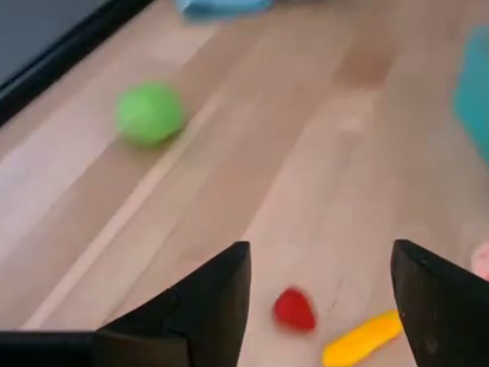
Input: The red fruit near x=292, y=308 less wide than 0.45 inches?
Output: No.
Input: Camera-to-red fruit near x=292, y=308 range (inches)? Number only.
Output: 8.7
